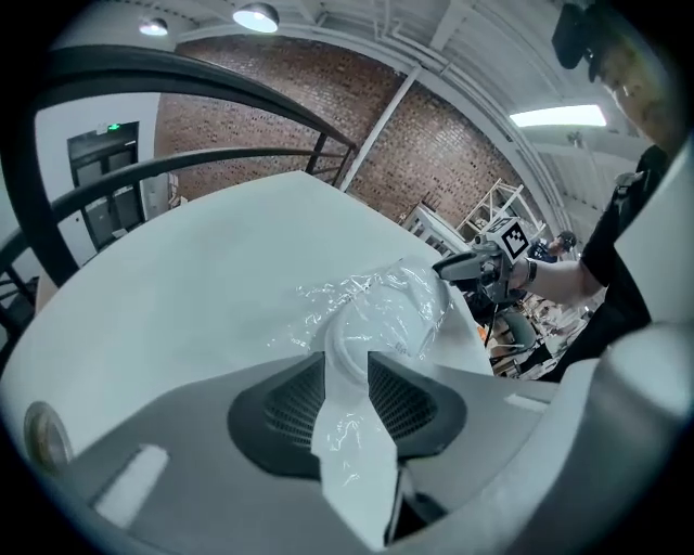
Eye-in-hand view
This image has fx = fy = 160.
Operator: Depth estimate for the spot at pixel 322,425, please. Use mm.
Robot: ~94 mm.
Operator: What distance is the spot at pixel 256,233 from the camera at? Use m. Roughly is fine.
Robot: ~0.20 m.
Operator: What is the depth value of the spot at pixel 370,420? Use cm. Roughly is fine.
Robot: ~11 cm.
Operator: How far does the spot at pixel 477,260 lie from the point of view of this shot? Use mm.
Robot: ~265 mm.
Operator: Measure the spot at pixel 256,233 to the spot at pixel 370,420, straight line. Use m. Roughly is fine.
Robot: ~0.24 m.
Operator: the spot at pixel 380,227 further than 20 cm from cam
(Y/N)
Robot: Y.
